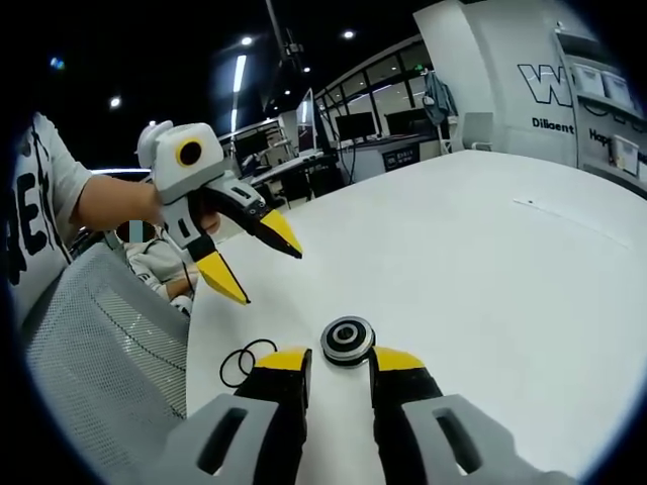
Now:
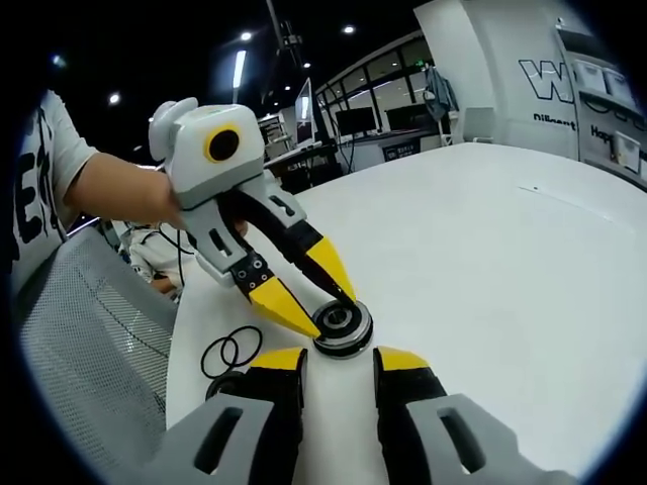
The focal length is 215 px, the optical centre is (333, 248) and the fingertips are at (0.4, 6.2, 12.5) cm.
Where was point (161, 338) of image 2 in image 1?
[176, 352]
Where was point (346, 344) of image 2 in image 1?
[353, 357]
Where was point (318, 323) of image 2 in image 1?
[328, 338]
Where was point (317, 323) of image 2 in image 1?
[328, 338]
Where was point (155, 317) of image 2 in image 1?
[169, 329]
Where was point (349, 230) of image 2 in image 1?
[349, 240]
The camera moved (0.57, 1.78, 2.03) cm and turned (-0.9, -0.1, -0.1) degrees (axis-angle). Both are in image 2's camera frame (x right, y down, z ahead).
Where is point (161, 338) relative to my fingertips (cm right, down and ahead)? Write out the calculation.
In image 1: (176, 352)
Lens distortion: too large to triangulate
Depth: about 18.2 cm
Right of the camera: about -21.1 cm
Down from the camera: about 11.2 cm
From the fingertips = (right, down, depth) - fingertips = (-21.1, 11.2, 18.2) - (0.4, 6.2, 12.5) = (-21.5, 5.0, 5.7) cm
Between the fingers? no
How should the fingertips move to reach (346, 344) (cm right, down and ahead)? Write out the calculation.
In image 1: (353, 357)
Lens distortion: small
Without the rotation = (353, 357) rotated by (0.9, 0.1, 0.1) degrees = (353, 353)
Parallax in y = 353 - 344 = 9 px, too small to triangulate
Depth: about 12.0 cm
Right of the camera: about 0.8 cm
Down from the camera: about 5.9 cm
From the fingertips = (right, down, depth) - fingertips = (0.8, 5.9, 12.0) - (0.4, 6.2, 12.5) = (0.4, -0.3, -0.5) cm
Between the fingers? yes
